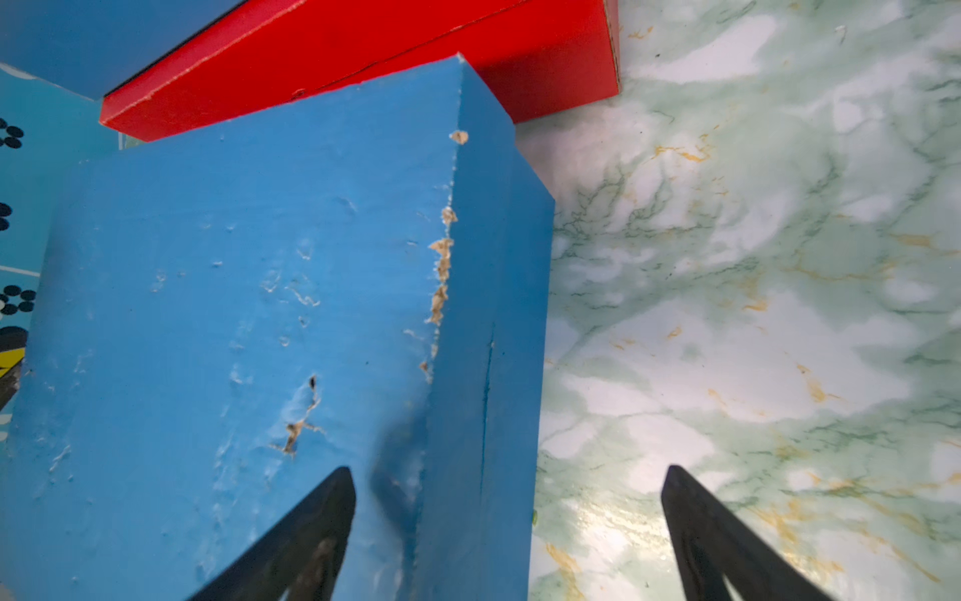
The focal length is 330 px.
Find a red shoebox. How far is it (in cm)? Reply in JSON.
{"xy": [285, 51], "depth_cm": 17.7}
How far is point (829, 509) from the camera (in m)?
0.146
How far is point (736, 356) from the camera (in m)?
0.166
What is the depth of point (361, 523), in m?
0.108
